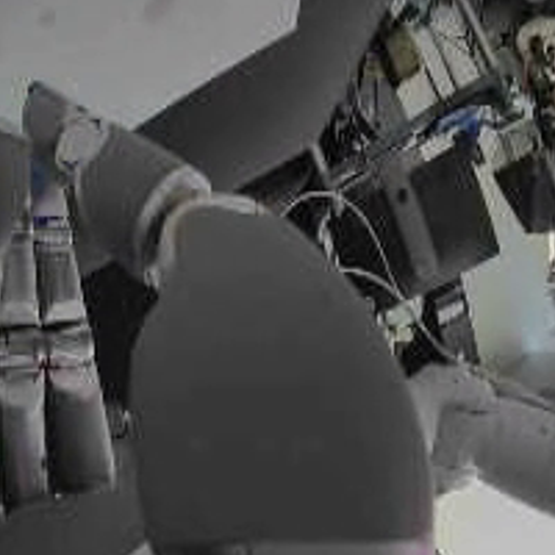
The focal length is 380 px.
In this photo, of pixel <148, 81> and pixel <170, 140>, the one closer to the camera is pixel <148, 81>.
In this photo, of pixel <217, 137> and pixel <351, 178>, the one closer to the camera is pixel <217, 137>.
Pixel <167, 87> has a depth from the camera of twenty-two centimetres.
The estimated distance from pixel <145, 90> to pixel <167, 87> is two centimetres.
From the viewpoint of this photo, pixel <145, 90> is twenty-one centimetres away.
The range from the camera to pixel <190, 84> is twenty-three centimetres.
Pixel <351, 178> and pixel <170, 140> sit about one hundred seven centimetres from each other.
